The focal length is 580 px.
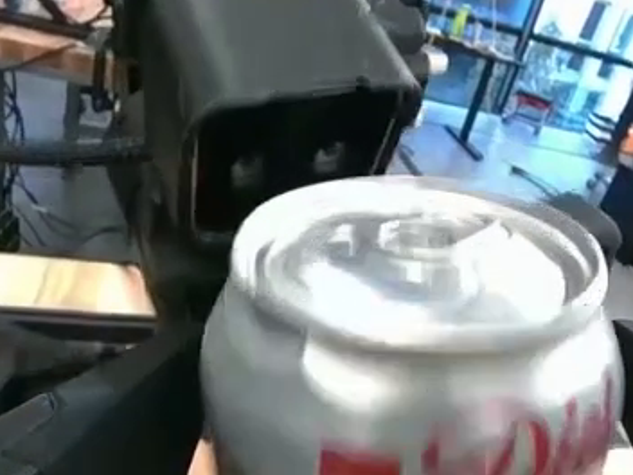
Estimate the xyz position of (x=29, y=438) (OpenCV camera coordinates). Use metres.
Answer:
(-0.031, 0.022, 0.066)

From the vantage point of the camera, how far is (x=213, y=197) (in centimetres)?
12.2

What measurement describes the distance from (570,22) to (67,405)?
5.051 meters

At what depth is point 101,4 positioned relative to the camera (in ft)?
5.468

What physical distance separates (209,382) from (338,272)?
2.4 centimetres

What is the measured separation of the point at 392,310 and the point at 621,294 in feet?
10.555

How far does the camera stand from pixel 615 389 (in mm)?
76

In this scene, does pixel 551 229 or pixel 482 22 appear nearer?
pixel 551 229

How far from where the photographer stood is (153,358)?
8.8cm

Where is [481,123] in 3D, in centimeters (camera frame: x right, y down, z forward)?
(131.7, -91.0, 457.9)

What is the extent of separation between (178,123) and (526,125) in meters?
4.939

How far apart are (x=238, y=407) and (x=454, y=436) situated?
27 mm

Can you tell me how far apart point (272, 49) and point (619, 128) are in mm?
4941

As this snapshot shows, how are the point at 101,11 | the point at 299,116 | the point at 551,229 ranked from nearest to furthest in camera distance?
the point at 551,229 < the point at 299,116 < the point at 101,11

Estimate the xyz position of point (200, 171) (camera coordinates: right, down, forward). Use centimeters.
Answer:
(-2.2, -1.2, 11.4)

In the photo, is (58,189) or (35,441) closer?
(35,441)

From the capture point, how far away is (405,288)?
0.074 m

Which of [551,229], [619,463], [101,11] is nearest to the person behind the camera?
[551,229]

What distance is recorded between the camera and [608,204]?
3.350 m

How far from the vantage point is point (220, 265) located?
136 mm

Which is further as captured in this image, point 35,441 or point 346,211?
point 346,211

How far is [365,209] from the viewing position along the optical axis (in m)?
0.092

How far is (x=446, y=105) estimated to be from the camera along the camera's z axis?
440.0cm
